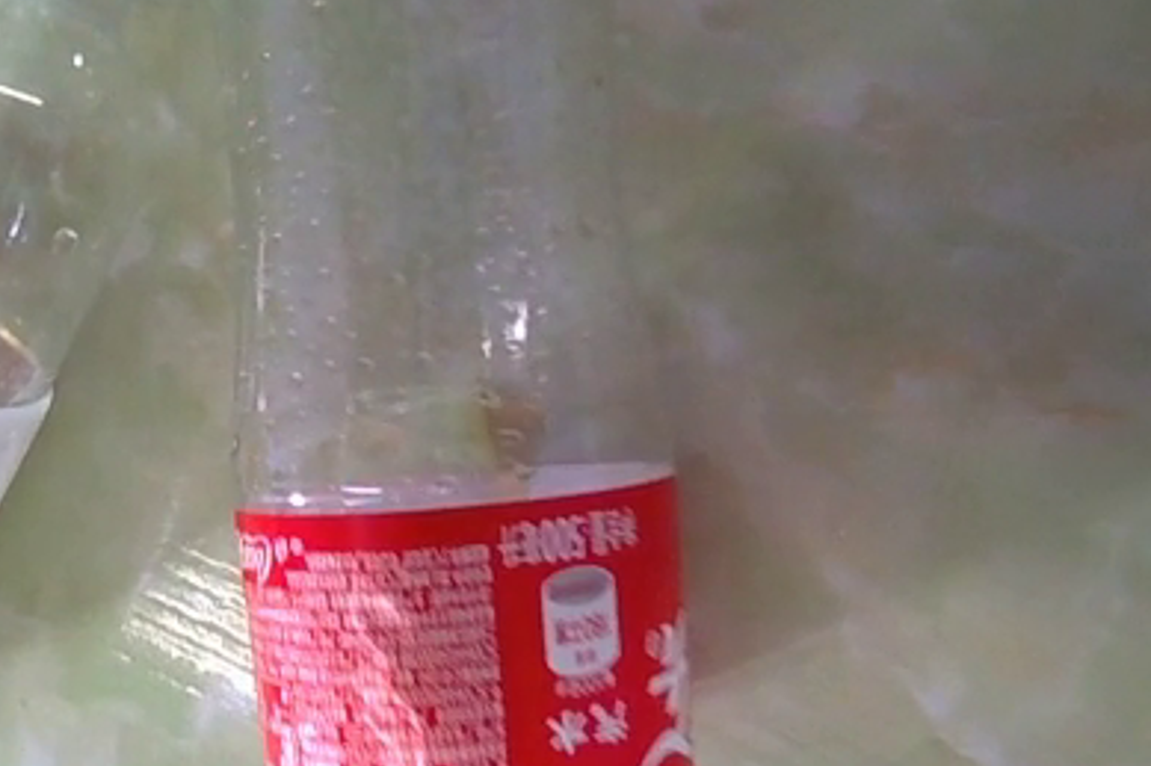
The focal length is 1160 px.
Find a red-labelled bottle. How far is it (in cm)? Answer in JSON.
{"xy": [457, 522], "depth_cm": 13.6}
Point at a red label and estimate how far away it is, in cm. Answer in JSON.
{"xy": [468, 663], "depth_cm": 13.8}
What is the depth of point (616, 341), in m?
0.189
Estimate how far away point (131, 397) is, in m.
0.211
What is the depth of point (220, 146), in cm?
20.0
